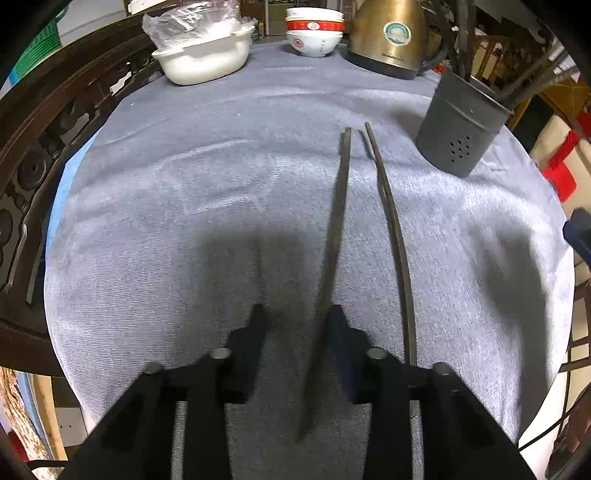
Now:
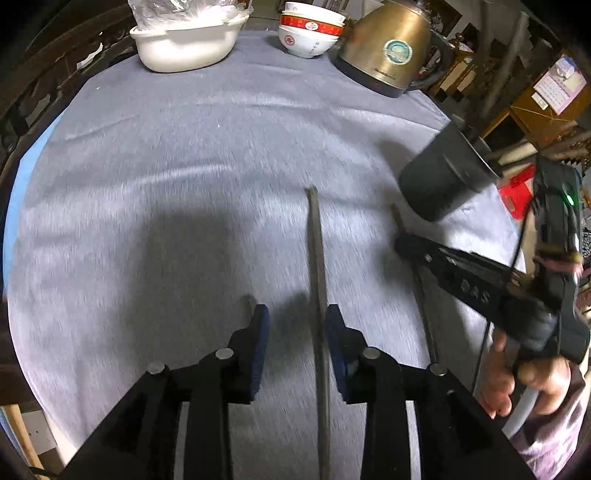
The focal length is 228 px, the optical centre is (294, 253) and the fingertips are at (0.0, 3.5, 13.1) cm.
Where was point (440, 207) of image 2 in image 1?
[458, 156]
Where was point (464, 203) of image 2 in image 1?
[486, 156]
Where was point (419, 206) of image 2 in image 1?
[439, 161]
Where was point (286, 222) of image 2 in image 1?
[298, 176]
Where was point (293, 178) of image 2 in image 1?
[306, 144]
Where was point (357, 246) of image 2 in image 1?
[372, 194]
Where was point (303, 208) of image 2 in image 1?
[315, 164]
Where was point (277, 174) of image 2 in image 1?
[290, 142]
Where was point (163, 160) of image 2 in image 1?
[189, 144]
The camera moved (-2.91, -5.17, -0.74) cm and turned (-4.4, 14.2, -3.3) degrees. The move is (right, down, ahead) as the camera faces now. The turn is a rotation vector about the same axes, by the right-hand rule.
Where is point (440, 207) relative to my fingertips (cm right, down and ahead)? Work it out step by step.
Match in image 1: (458, 156)
Lens distortion: too large to triangulate
Estimated depth ~ 19.8 cm
Right of the camera ~ 15.2 cm
Down from the camera ~ -4.8 cm
From the fingertips = (right, down, depth) - fingertips = (15.2, -4.8, 19.8) - (0.0, 3.5, 13.1) = (15.2, -8.3, 6.7) cm
Between the fingers? no
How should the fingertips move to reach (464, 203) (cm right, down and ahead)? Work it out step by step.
Match in image 1: (486, 156)
Lens distortion: too large to triangulate
Estimated depth ~ 18.6 cm
Right of the camera ~ 17.8 cm
Down from the camera ~ -5.3 cm
From the fingertips = (right, down, depth) - fingertips = (17.8, -5.3, 18.6) - (0.0, 3.5, 13.1) = (17.8, -8.8, 5.5) cm
Between the fingers? no
